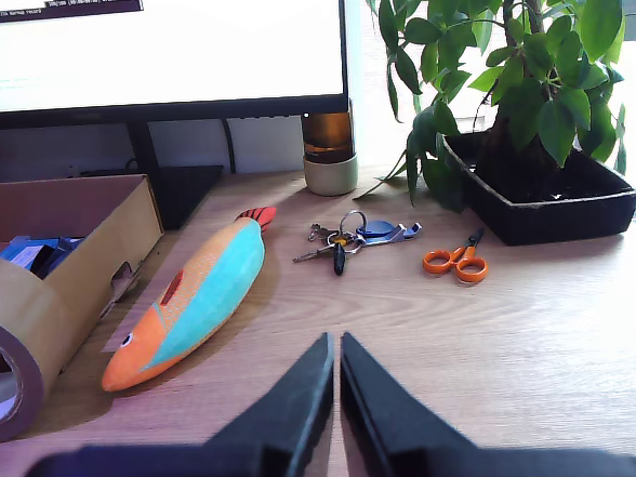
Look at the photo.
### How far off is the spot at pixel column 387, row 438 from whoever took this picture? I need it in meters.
0.08

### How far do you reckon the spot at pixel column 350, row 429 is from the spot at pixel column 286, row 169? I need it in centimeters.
66

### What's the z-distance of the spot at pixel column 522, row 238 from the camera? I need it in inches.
20

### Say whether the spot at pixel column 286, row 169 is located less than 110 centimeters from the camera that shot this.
Yes

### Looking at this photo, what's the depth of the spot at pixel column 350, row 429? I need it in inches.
4

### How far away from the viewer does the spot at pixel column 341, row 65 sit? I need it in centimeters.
49

